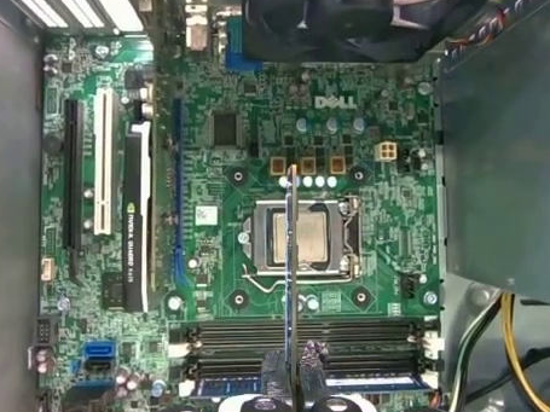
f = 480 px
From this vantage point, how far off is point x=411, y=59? around 24.5 centimeters
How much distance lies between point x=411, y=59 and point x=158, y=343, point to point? around 21.6 centimeters
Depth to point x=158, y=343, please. around 29.0 centimeters
